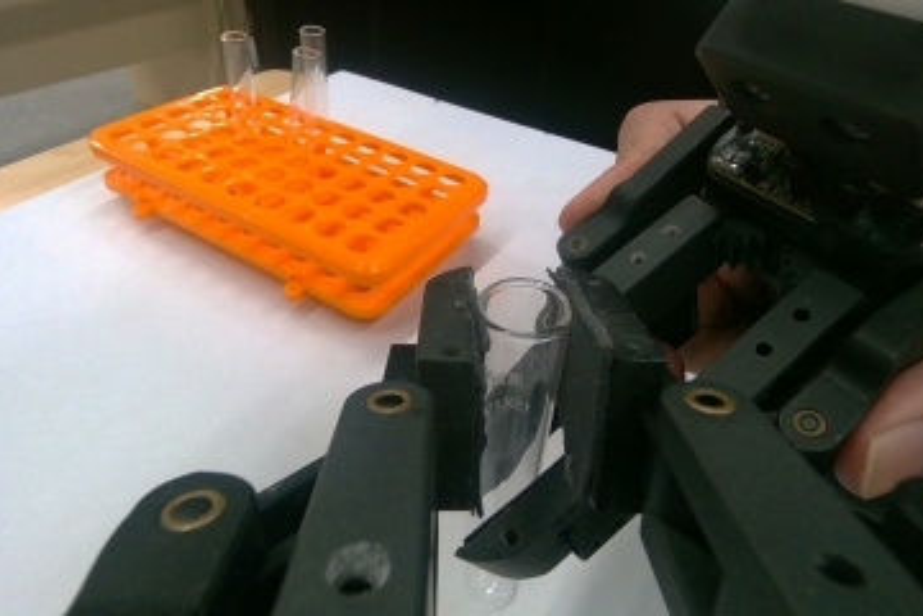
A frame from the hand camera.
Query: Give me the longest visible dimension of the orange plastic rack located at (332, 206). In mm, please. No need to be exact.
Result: approximately 248 millimetres
